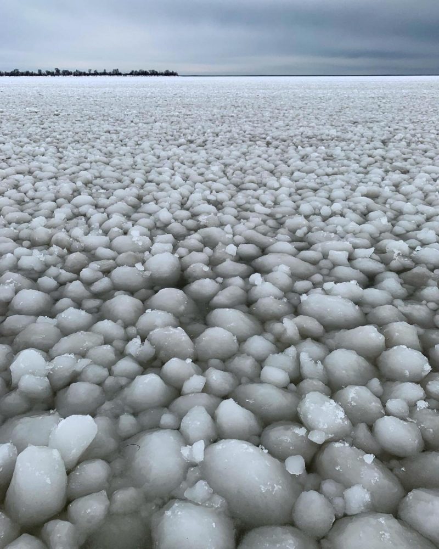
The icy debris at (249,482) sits 1.8 m from the camera.
